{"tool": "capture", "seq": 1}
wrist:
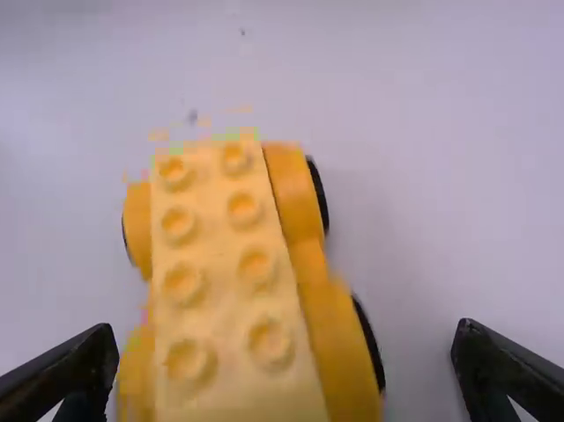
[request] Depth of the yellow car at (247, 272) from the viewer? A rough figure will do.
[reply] 3 inches
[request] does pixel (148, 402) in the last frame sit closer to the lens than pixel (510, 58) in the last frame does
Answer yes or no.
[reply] Yes
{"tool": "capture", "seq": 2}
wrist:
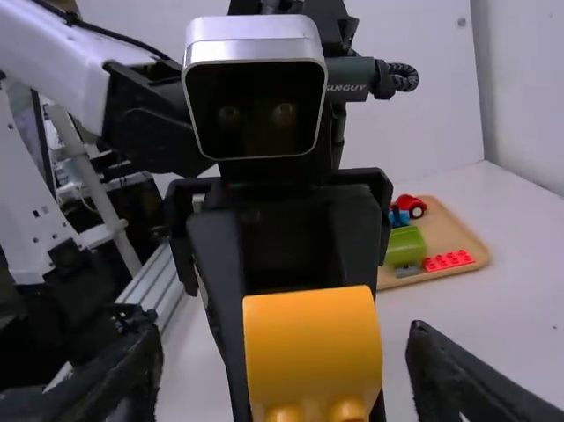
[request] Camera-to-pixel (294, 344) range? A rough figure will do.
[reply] 3 inches
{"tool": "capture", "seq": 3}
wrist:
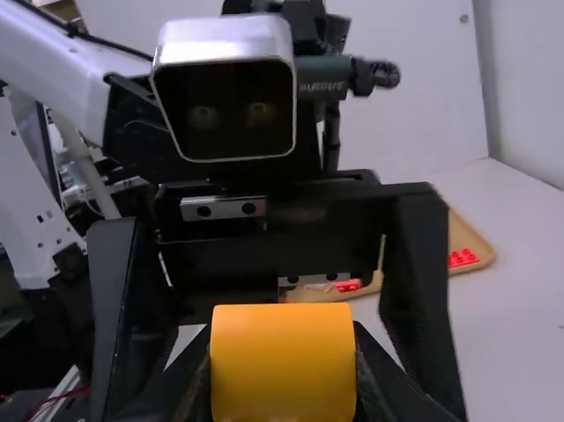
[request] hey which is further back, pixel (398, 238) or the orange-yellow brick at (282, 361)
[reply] Pixel (398, 238)
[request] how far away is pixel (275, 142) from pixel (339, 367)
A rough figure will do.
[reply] 3 inches
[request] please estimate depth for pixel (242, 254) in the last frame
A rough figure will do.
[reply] 6 inches
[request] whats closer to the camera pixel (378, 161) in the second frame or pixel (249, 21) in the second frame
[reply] Pixel (249, 21) in the second frame
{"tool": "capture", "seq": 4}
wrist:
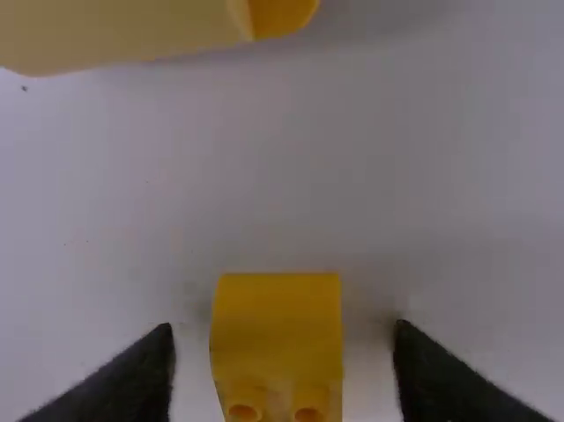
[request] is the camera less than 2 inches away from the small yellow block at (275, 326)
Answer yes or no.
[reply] No
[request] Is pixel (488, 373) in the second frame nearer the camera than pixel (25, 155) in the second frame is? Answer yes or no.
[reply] Yes
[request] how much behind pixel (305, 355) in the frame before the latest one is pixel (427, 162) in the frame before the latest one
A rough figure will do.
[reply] 29 inches
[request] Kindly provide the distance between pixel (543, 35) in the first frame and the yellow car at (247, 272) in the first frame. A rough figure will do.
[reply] 7 inches
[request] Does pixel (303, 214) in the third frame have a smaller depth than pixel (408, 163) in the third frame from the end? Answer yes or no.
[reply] Yes
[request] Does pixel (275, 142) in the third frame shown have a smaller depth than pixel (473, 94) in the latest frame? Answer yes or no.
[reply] No
